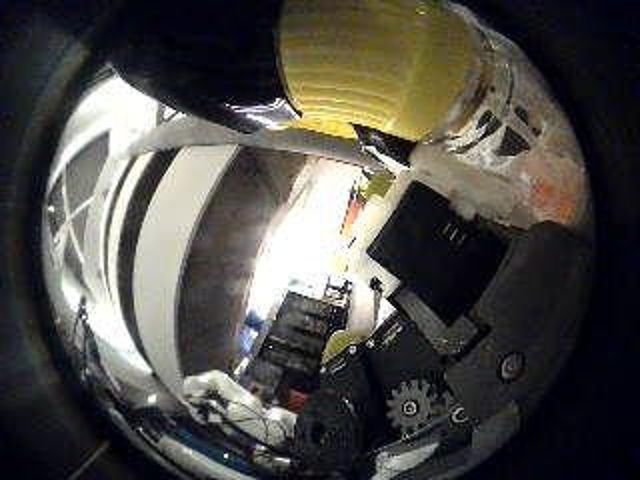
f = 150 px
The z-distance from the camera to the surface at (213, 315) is 1.87 m.
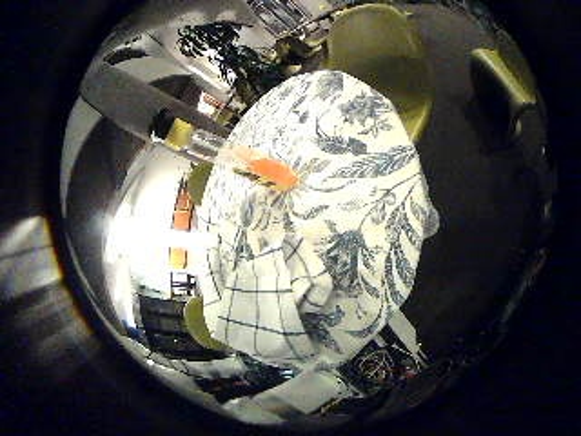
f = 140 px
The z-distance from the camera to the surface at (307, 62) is 2.38 m.
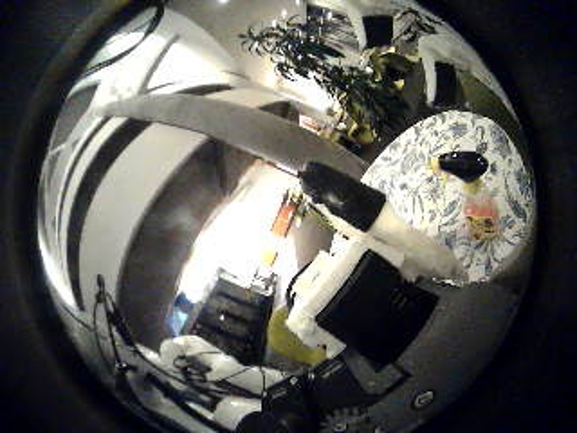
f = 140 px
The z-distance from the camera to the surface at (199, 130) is 1.56 m.
